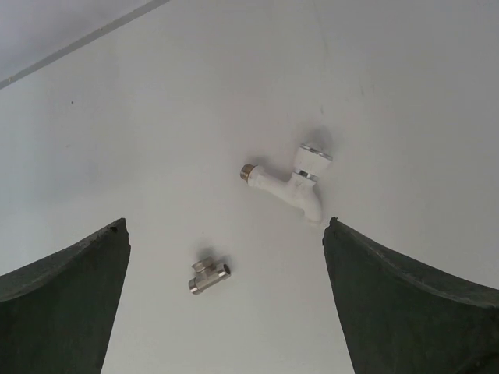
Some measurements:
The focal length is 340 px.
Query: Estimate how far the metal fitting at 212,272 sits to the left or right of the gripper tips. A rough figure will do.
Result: Compared with the fingertips, the metal fitting at 212,272 sits off to the side by 2 centimeters to the left.
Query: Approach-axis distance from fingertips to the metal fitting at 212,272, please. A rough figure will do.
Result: The metal fitting at 212,272 lies ahead of the gripper tips, along the gripper axis, by 10 centimeters.
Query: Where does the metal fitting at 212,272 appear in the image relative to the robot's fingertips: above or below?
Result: The metal fitting at 212,272 appears below the robot's fingertips in the image.
